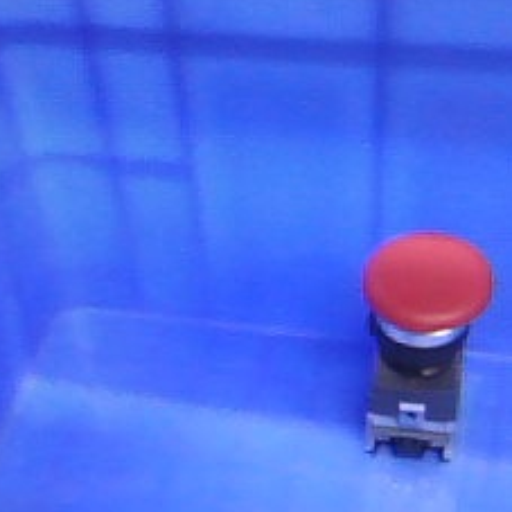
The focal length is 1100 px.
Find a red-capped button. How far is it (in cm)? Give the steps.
Position in the image: (427, 280)
Endpoints: (364, 281), (492, 281)
Size in pixels = 492 − 364 = 128 px
Physical size ≈ 3.6 cm
Distance from the camera = focal length × physical size ÷ size in pixels = 1100 × 3.6 ÷ 128 = 30.9 cm
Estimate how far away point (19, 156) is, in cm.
36.8
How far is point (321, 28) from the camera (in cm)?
30.6
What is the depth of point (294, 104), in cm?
32.7
